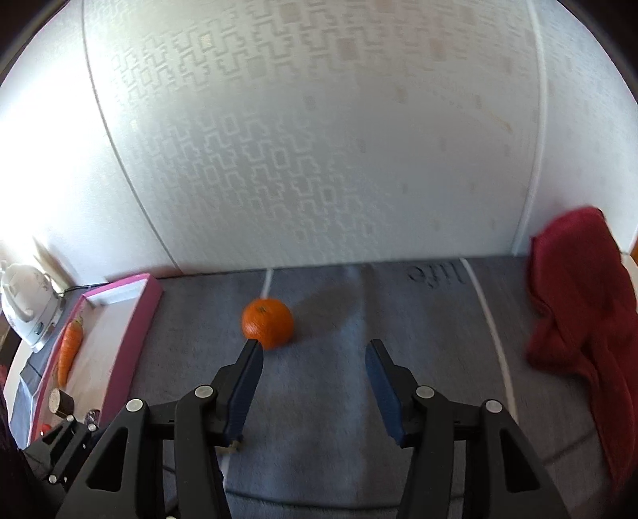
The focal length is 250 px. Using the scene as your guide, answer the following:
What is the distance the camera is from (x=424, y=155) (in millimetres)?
155

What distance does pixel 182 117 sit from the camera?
14.4 cm

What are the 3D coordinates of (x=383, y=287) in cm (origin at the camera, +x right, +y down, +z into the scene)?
(6.1, 0.7, 20.7)

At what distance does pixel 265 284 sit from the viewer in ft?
0.783

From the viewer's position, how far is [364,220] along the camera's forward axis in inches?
8.02

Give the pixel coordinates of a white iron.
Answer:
[28, 308]

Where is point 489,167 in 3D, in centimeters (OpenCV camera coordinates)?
(14.5, -9.2, 14.9)

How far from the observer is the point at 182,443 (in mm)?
49

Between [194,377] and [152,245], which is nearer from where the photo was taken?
[194,377]

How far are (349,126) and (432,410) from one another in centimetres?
17.2

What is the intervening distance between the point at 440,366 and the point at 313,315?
108 millimetres

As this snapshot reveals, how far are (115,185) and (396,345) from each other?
31.5 centimetres

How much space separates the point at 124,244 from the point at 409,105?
345 millimetres

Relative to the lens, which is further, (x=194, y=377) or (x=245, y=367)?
(x=194, y=377)

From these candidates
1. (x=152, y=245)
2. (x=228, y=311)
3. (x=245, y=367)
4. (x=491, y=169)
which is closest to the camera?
(x=245, y=367)

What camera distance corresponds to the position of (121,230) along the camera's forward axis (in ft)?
0.761

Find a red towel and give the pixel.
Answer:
(586, 319)

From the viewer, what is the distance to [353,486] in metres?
0.102

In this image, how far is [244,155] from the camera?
0.556 ft
